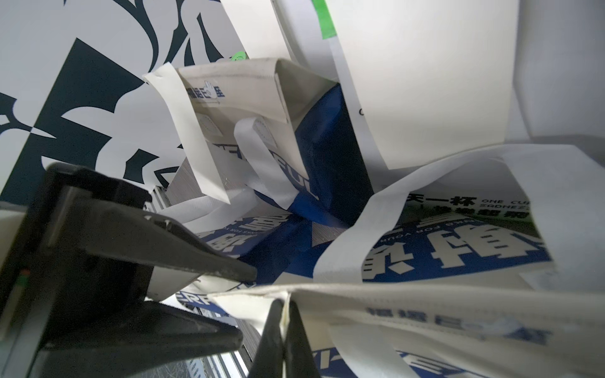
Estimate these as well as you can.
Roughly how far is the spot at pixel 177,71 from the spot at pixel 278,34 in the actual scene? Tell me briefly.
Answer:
I'd say 12.5 cm.
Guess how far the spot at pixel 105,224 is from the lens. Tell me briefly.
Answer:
It's about 9.8 cm away.
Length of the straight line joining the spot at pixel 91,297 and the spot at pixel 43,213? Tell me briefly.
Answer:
Around 4.4 cm, point to point.
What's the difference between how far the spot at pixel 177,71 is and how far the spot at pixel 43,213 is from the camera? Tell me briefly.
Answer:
The spot at pixel 177,71 sits 8.8 cm further back.
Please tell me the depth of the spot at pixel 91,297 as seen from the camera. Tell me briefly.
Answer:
About 10.6 cm from the camera.
